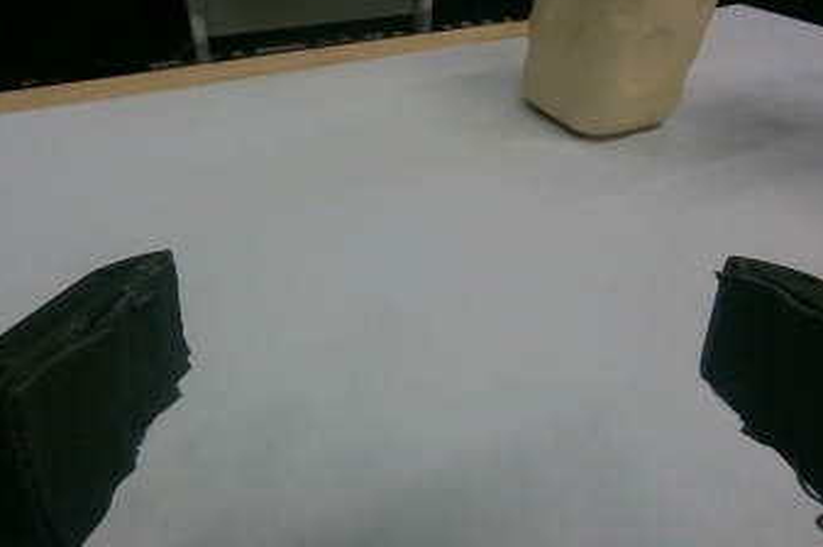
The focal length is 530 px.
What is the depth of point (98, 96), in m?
0.409
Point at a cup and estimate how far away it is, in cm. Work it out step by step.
Pixel: (614, 40)
Edges: (528, 50), (697, 50)
Apparent size = 697 - 528 = 169 px
Real size ~ 9.9 cm
Depth = focal length * real size / apparent size = 530 * 9.9 / 169 = 31.0 cm
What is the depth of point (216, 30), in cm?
159.0
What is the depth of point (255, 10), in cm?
160.0
